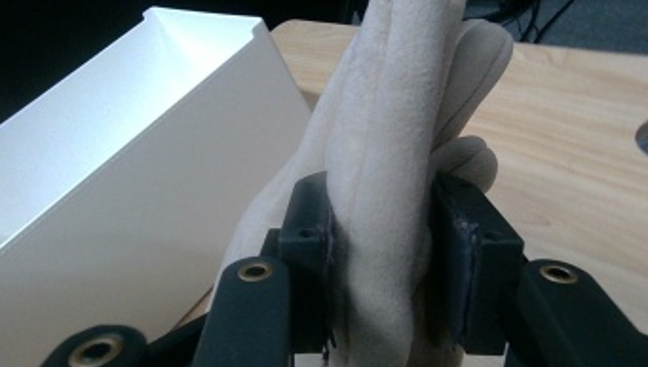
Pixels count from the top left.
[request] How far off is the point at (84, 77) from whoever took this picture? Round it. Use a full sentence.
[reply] The picture puts the point at (84, 77) at a depth of 42 cm.
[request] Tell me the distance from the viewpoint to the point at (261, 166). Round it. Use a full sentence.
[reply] The point at (261, 166) appears at a camera distance of 34 cm.
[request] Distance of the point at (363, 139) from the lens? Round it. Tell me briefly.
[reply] The depth of the point at (363, 139) is 9 cm.
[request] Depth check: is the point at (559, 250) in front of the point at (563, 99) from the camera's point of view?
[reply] yes
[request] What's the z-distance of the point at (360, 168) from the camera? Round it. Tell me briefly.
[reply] The depth at the point at (360, 168) is 8 cm.
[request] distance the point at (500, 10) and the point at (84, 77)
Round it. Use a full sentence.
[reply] The point at (500, 10) and the point at (84, 77) are 151 cm apart.
